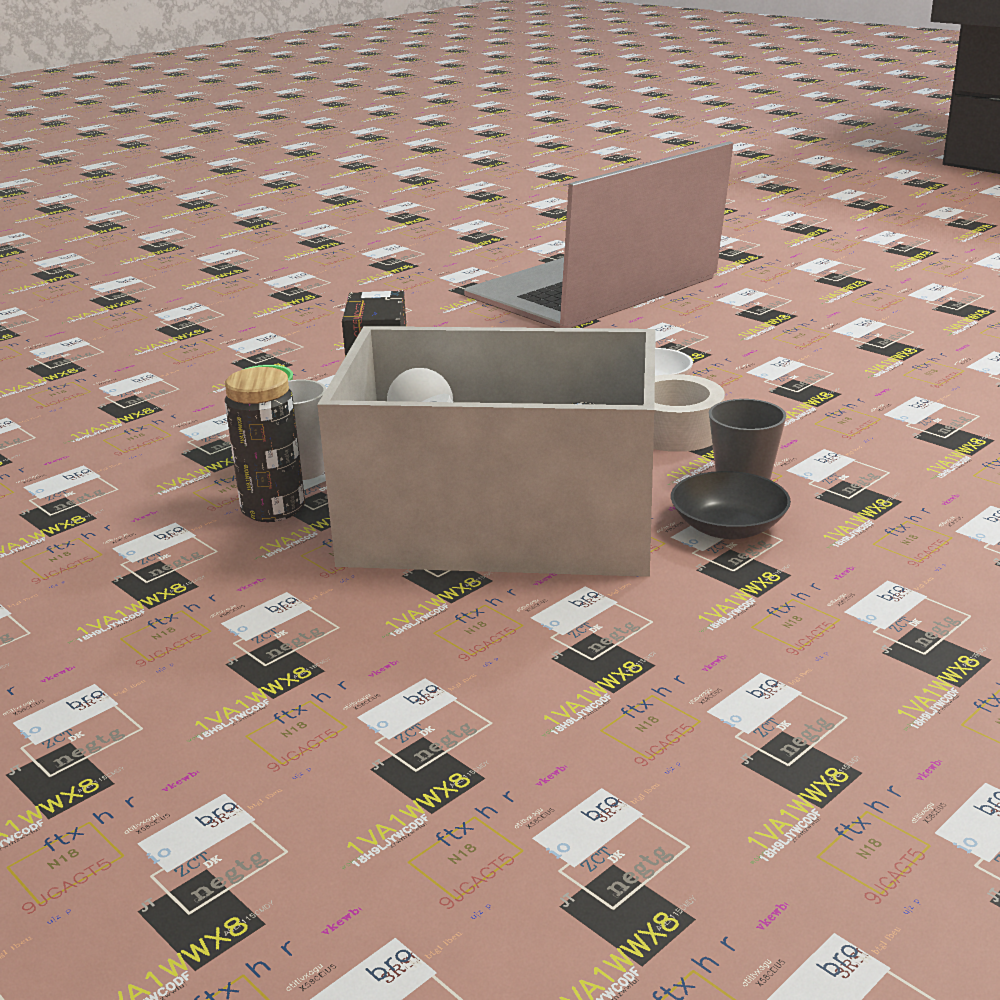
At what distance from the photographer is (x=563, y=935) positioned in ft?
2.62

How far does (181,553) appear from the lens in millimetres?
1243

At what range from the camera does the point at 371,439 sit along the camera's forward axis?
3.744ft

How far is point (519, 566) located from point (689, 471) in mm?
273

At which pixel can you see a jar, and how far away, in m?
(264, 444), 1.246 m

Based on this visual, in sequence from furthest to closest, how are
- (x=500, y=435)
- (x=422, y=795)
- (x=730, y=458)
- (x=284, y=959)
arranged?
(x=730, y=458) → (x=500, y=435) → (x=422, y=795) → (x=284, y=959)

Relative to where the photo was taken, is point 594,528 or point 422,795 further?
point 594,528

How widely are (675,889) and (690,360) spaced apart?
867mm

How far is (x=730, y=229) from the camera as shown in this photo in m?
2.16

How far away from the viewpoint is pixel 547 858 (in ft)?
2.82

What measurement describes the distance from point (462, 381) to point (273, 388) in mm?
201

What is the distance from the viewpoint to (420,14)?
4.83 metres

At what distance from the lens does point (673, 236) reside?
1826 millimetres

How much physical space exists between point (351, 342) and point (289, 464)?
166 millimetres

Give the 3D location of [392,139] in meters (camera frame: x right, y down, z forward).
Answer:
(-0.246, -0.824, 2.883)

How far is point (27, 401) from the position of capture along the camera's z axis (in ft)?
5.23

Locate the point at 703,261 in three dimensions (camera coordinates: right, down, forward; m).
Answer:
(0.307, -0.359, 1.899)

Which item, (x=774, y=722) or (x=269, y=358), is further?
(x=269, y=358)
